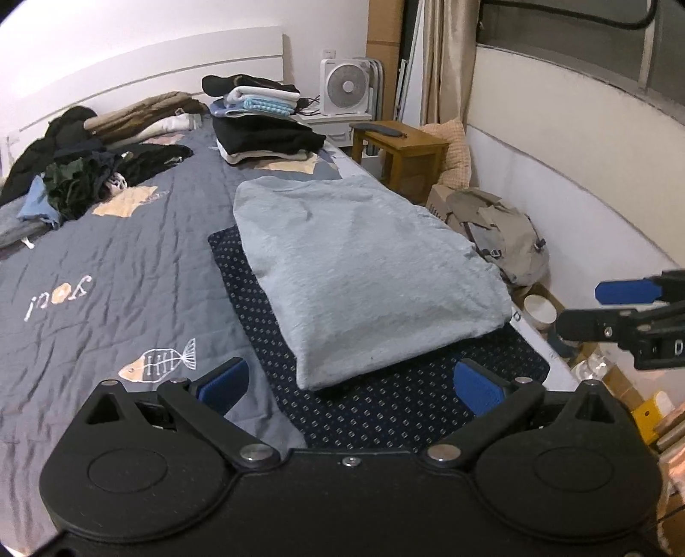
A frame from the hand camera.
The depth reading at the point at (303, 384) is 30.4 centimetres.
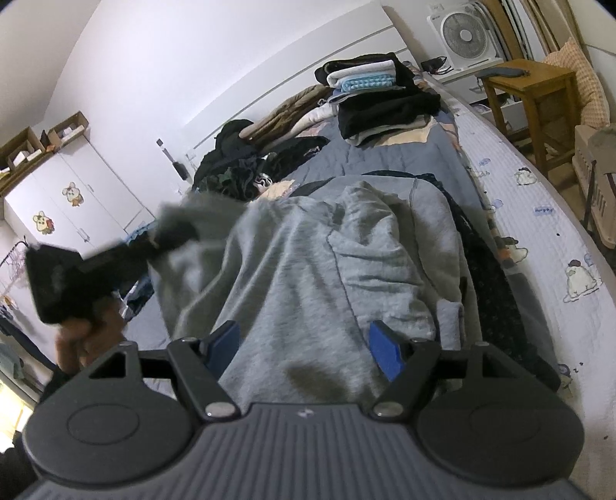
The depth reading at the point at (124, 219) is 240.4 centimetres.
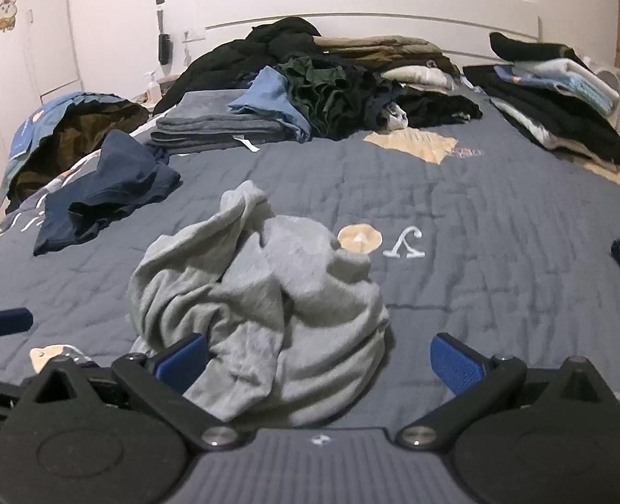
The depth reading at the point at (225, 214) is 25.5 centimetres.
